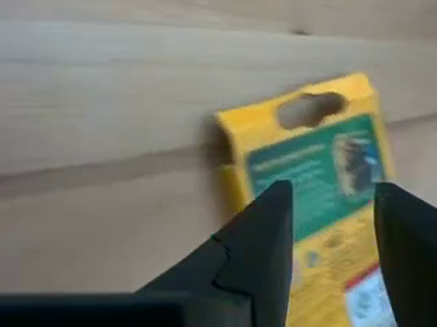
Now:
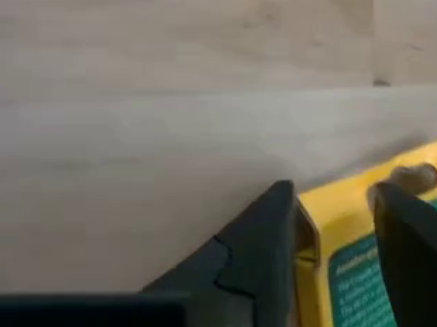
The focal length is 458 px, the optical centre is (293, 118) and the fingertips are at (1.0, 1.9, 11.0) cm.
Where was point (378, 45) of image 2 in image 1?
[293, 2]
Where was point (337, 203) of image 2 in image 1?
[252, 119]
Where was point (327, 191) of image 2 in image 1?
[243, 111]
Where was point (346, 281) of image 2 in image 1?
[264, 178]
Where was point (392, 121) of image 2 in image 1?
[309, 63]
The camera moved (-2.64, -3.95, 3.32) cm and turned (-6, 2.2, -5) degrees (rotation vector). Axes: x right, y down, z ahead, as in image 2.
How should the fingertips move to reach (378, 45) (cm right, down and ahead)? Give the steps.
Match in image 1: (293, 2)
Lens distortion: small
With the camera's turn undone = (293, 2) rotated by (6, -2.2, 5) degrees = (288, -51)
Shift in y = -51 - 45 = -96 px
Pixels from centre = -51 - 118 = -169 px
Depth = (focal length * move down - pixels from centre * move ahead) / shift = (458 * (-3.95) - (-169) * 3.32) / (-96) = (-1809.1 - (-561.08)) / (-96) = -1248.02 / (-96) = 13.0 cm
Right of the camera = (x - centre x) * depth / focal length = (378 - 293) * 13.0 / 458 = 2.4 cm
Down from the camera = (y - centre y) * depth / focal length = (45 - 118) * 13.0 / 458 = -2.1 cm
Offset = (right, down, depth) - fingertips = (2.4, -2.1, 13.0) - (1.0, 1.9, 11.0) = (1.4, -4.0, 2.0) cm
Between the fingers? no
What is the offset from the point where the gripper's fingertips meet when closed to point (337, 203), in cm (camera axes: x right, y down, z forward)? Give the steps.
Match in image 1: (252, 119)
Lens distortion: small
With the camera's turn undone = (252, 119) rotated by (6, -2.2, 5) degrees = (236, 66)
Shift in y = 66 - 203 = -137 px
Pixels from centre = 66 - 118 = -52 px
Depth = (focal length * move down - pixels from centre * move ahead) / shift = (458 * (-3.95) - (-52) * 3.32) / (-137) = (-1809.1 - (-172.64)) / (-137) = -1636.46 / (-137) = 11.9 cm
Right of the camera = (x - centre x) * depth / focal length = (337 - 293) * 11.9 / 458 = 1.1 cm
Down from the camera = (y - centre y) * depth / focal length = (203 - 118) * 11.9 / 458 = 2.2 cm
Offset = (right, down, depth) - fingertips = (1.1, 2.2, 11.9) - (1.0, 1.9, 11.0) = (0.1, 0.3, 0.9) cm
Between the fingers? maybe
